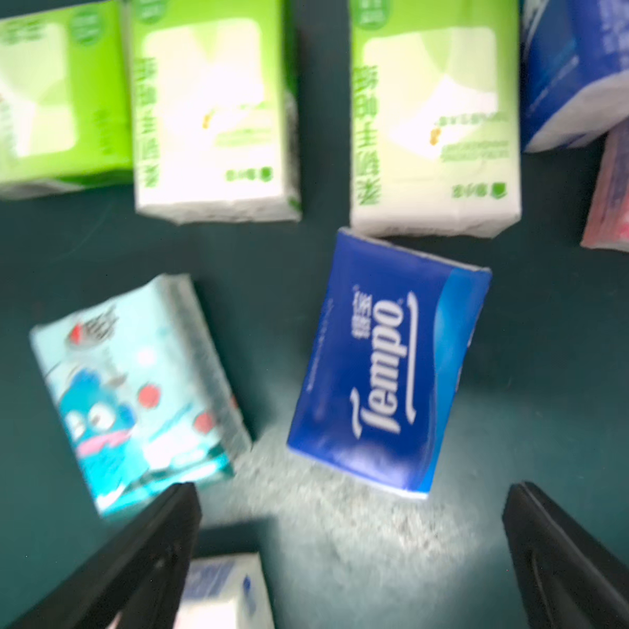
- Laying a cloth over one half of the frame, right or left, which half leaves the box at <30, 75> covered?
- left
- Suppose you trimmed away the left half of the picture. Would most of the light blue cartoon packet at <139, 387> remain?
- no
